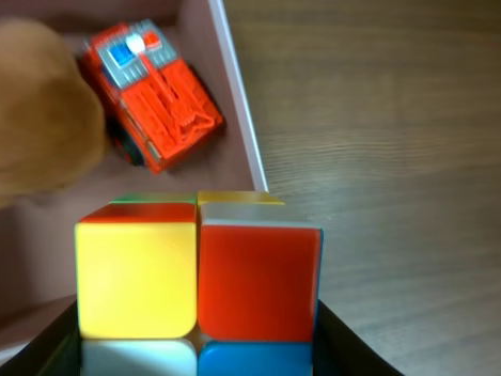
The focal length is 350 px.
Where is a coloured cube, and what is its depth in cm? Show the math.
Position in the image: (259, 246)
Edges: (200, 270), (317, 274)
Apparent size = √((317 − 200)² + (274 − 270)²) = 117 px
True size ≈ 2.5 cm
Distance = focal length × true size / apparent size = 350 × 2.5 / 117 = 7.5 cm
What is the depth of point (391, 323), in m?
0.303
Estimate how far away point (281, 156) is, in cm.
29.3
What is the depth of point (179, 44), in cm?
26.3
